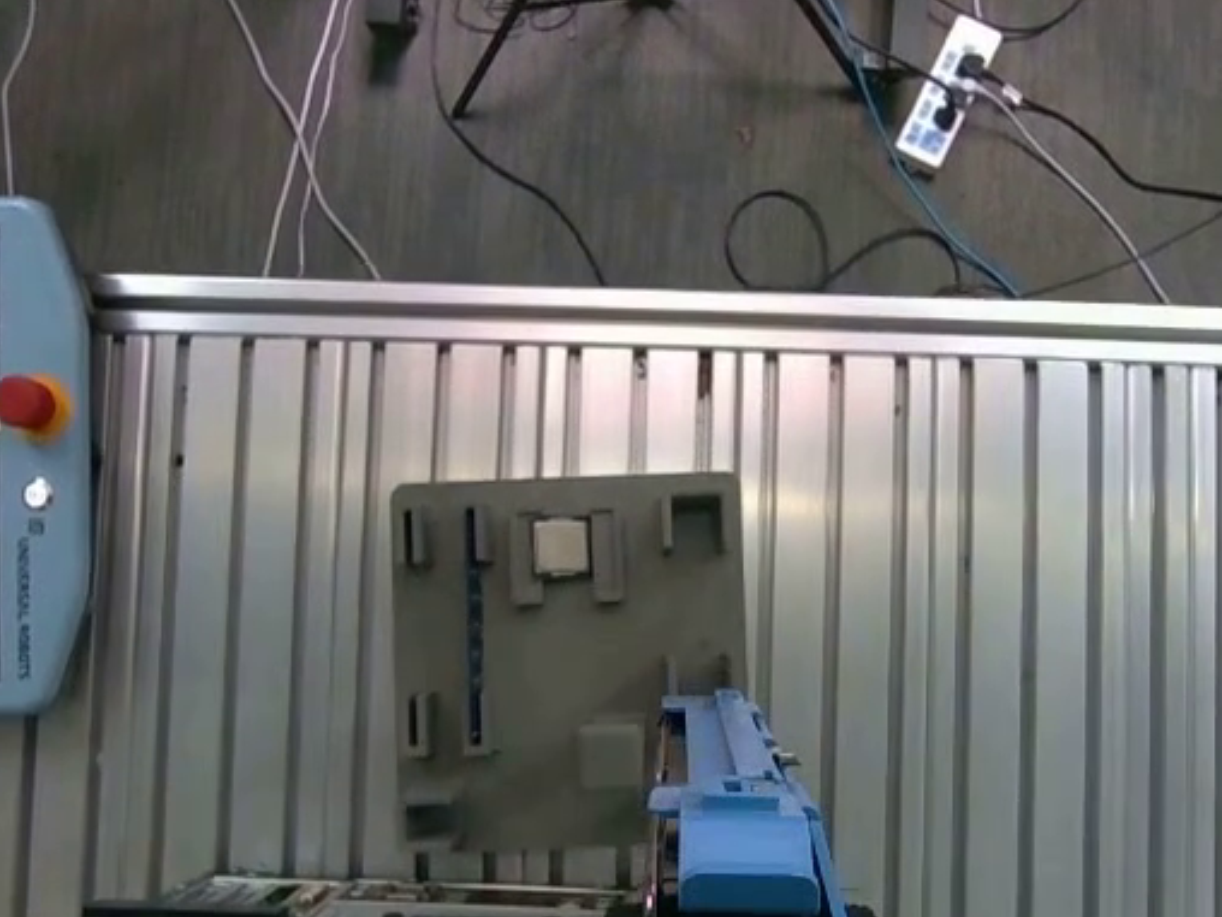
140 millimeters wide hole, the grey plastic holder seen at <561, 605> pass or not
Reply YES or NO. NO.
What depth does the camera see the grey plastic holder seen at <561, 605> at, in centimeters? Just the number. 56.4
